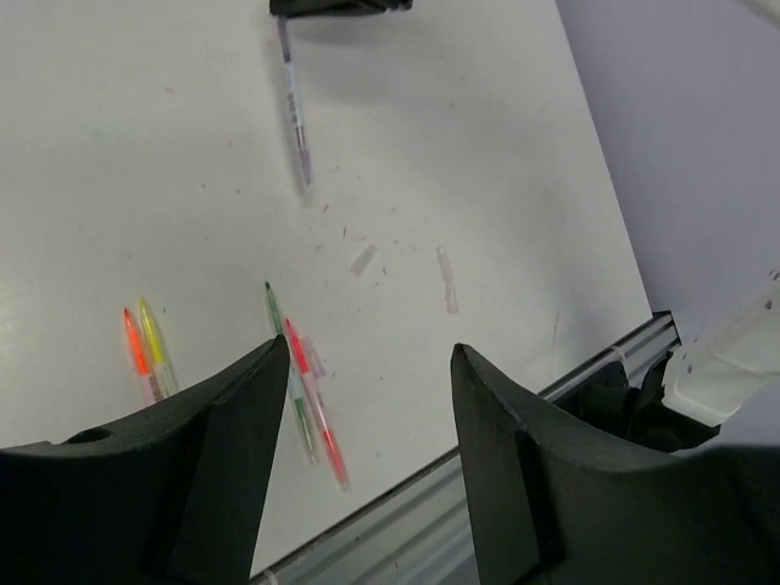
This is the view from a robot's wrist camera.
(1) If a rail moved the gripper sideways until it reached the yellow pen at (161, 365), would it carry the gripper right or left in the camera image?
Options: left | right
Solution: left
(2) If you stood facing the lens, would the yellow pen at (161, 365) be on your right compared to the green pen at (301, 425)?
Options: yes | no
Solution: yes
